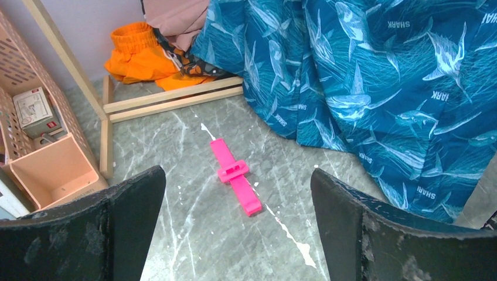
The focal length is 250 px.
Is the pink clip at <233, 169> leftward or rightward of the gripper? left
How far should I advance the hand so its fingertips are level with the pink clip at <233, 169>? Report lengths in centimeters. 15.4
